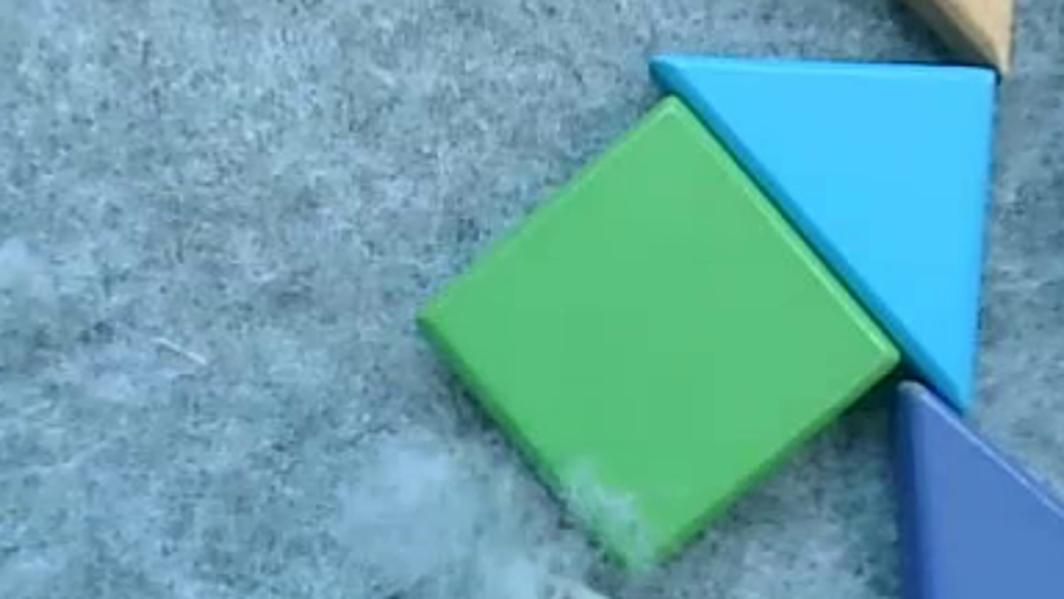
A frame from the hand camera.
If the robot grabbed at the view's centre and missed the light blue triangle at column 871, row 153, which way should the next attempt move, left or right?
right
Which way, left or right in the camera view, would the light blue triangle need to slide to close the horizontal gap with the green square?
left
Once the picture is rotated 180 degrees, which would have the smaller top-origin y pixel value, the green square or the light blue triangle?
the green square
